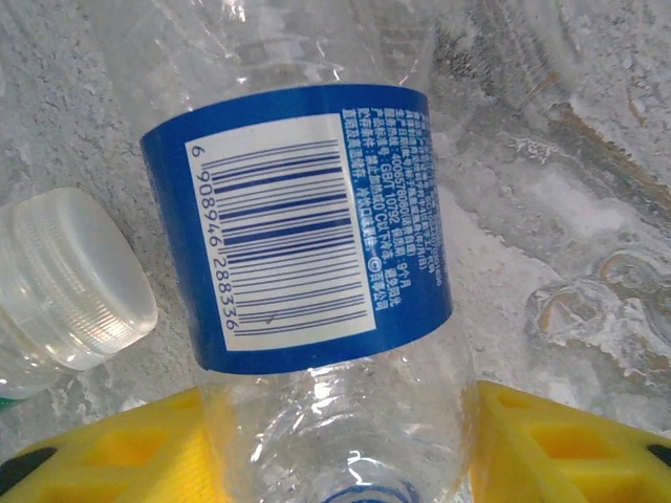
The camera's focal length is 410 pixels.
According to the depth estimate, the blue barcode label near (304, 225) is 6.5 cm from the camera.
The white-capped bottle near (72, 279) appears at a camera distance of 8.1 cm.
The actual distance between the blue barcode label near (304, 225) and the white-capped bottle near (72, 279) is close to 5.1 cm.
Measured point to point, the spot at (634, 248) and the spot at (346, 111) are 12.3 cm apart.
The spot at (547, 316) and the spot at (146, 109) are 14.0 cm apart.
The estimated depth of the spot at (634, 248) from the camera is 13.7 cm.
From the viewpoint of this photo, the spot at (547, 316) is 13.4 cm away.
